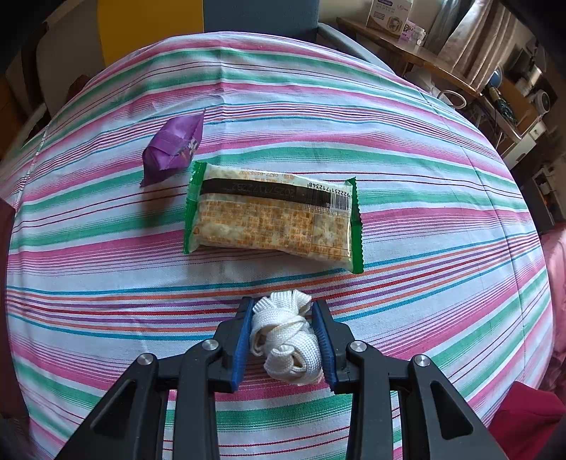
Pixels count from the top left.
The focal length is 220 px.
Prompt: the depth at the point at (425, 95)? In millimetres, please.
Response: Estimated at 264 millimetres.

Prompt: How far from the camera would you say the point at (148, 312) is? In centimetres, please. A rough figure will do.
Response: 12 centimetres.

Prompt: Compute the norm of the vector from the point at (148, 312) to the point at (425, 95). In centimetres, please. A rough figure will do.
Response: I get 50 centimetres.

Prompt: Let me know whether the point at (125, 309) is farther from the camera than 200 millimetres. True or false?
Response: False.

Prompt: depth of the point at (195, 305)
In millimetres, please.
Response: The point at (195, 305) sits about 121 millimetres away.

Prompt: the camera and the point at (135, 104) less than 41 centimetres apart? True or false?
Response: True.

